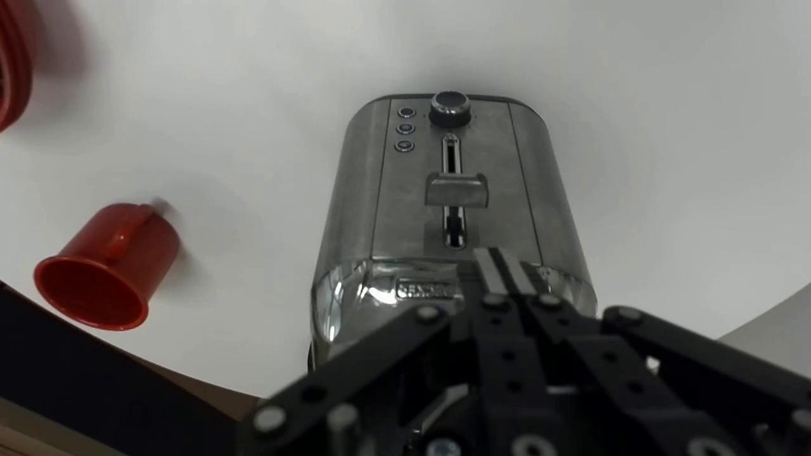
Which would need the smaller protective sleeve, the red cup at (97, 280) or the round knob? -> the round knob
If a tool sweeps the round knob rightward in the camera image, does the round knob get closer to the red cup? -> no
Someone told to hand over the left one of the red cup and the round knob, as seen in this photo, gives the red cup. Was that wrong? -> no
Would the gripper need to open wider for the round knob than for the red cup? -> no
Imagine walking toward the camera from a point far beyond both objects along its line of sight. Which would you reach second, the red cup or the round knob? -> the round knob
